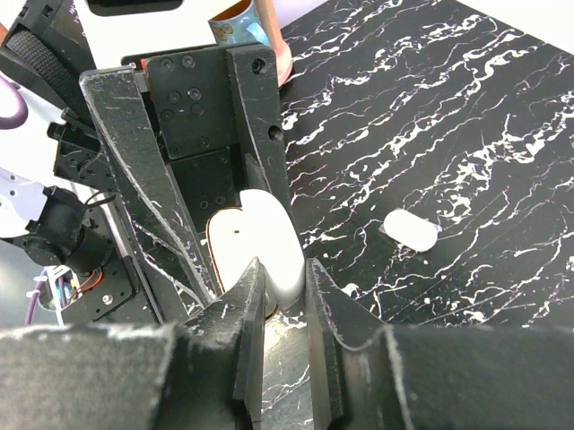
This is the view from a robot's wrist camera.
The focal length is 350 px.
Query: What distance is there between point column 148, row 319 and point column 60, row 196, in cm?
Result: Roughly 19.5 centimeters.
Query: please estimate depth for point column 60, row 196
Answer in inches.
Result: Close to 17.2 inches.
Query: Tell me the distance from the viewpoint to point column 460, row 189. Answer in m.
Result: Around 0.475 meters.
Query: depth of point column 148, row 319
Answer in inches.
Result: About 18.8 inches from the camera.
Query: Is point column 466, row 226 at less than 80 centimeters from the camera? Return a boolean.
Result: true
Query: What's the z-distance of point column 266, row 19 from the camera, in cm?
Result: Estimated at 60.6 centimeters.
